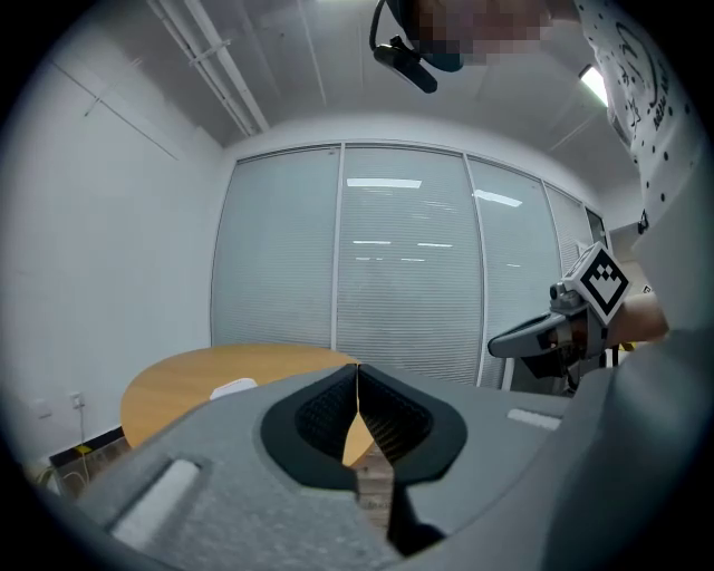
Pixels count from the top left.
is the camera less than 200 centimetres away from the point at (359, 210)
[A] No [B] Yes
B
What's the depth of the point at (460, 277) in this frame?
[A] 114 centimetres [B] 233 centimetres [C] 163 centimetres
A
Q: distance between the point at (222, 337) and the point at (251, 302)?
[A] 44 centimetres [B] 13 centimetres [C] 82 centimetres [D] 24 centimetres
A
